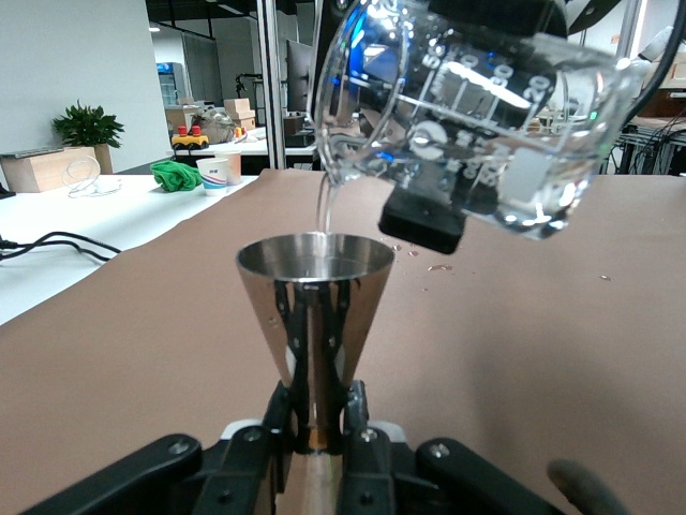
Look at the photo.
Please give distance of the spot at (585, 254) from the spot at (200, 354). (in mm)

533 millimeters

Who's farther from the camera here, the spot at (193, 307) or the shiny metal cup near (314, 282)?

the spot at (193, 307)

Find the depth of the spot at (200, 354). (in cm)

38.5 centimeters

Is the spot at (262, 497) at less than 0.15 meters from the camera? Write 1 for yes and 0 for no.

1

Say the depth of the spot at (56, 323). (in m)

0.443 meters

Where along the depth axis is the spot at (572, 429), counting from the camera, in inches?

11.5 inches

